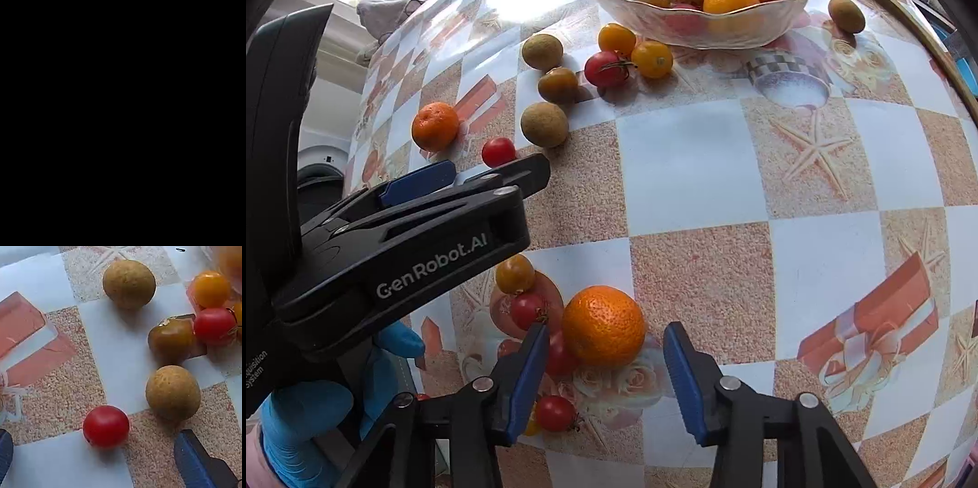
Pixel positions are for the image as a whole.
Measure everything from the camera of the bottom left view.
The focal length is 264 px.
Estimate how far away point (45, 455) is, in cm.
11.9
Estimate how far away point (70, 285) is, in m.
0.144
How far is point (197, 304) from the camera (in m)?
0.143
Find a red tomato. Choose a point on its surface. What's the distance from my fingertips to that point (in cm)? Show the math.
Where the fingertips would meet: pixel (92, 430), depth ≈ 13.1 cm
Red tomato: pixel (105, 426), depth ≈ 10.8 cm
Ahead = object depth - fingertip depth = 10.8 - 13.1 = -2.3 cm
Right of the fingertips ≈ 0.6 cm
Down from the fingertips ≈ -0.8 cm
Distance = √(ahead² + right² + down²) = √((-2.3)² + 0.6² + (-0.8)²) = 2.5 cm
